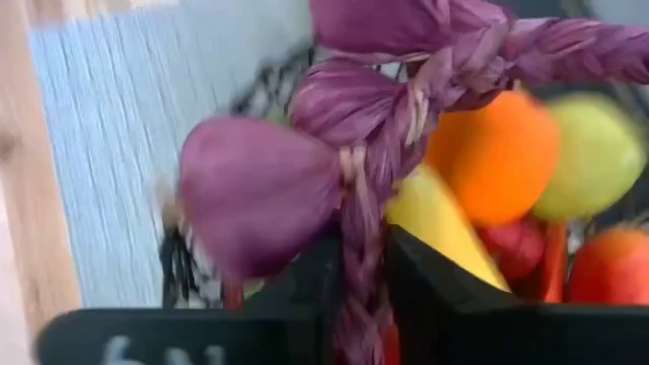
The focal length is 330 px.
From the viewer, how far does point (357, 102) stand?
10.2 centimetres

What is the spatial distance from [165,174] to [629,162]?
0.333 metres

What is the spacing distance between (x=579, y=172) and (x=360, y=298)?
156 mm

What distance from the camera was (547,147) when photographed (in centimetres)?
16.1

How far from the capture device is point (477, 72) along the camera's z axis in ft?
0.321

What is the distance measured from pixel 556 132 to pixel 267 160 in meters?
0.153

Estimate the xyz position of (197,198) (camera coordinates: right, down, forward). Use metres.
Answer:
(-0.037, 0.004, 0.095)

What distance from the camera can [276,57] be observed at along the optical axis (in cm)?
34.9

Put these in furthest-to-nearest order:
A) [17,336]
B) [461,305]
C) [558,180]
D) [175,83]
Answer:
[175,83]
[17,336]
[558,180]
[461,305]

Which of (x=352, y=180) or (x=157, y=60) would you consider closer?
(x=352, y=180)

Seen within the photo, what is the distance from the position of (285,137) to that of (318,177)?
0.016 meters

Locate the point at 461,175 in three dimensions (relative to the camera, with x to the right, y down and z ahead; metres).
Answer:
(0.069, -0.004, 0.164)

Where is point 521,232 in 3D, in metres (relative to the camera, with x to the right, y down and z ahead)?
(0.124, 0.031, 0.206)

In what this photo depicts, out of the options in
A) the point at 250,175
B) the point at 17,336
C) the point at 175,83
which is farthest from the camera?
the point at 175,83

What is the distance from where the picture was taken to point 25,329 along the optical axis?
0.248 m

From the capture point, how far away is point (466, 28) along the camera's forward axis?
9.9 cm

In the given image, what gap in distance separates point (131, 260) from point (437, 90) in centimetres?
27.6

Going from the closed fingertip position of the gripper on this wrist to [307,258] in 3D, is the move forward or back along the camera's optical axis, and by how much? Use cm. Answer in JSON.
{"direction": "back", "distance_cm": 3.0}

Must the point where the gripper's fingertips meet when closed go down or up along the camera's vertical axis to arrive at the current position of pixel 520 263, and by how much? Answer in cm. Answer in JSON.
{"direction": "down", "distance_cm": 3.2}

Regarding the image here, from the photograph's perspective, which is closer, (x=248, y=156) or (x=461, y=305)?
(x=461, y=305)

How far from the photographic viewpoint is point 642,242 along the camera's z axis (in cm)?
18.0

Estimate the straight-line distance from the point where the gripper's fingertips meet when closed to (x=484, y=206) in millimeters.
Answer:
89

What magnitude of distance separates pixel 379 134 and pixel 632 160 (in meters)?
0.172

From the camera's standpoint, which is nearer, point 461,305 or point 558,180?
point 461,305

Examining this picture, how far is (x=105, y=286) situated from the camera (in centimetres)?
26.3

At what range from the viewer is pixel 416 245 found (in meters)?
0.087

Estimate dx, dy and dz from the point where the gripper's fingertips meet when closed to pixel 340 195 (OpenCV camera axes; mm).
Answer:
(-6, -15, -14)
